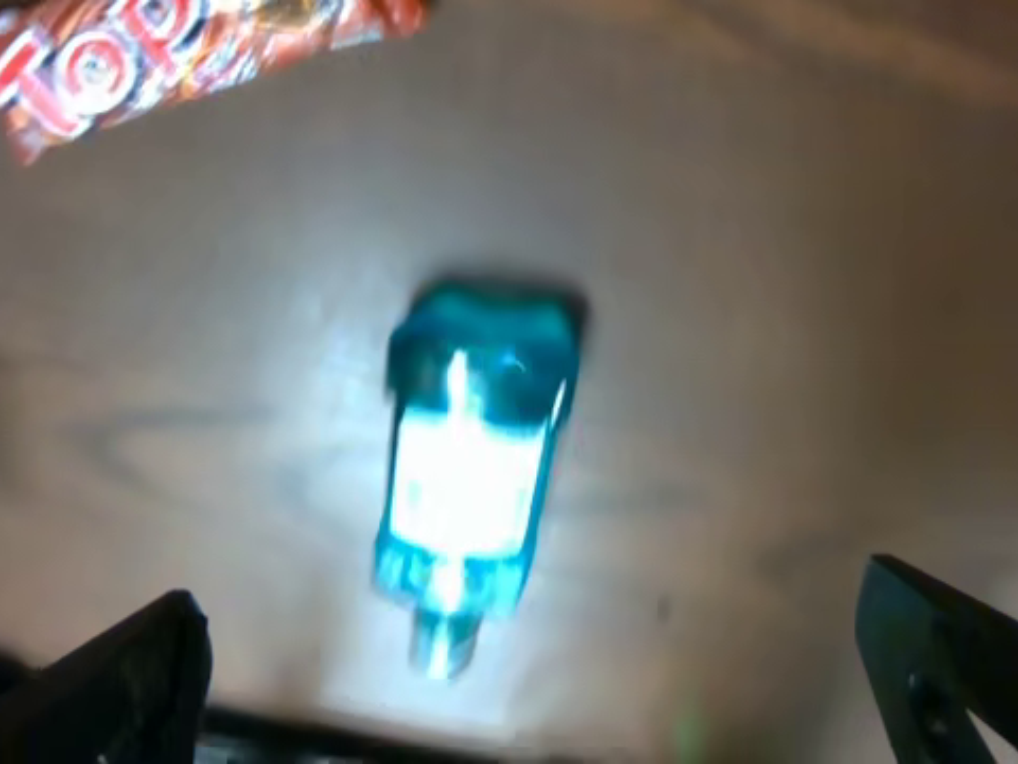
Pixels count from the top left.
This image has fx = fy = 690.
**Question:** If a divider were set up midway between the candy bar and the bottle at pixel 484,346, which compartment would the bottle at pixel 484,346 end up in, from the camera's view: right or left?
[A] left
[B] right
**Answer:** B

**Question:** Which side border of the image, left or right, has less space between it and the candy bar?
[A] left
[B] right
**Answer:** A

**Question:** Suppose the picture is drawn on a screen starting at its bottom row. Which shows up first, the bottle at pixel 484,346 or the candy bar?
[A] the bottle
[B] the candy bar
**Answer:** A

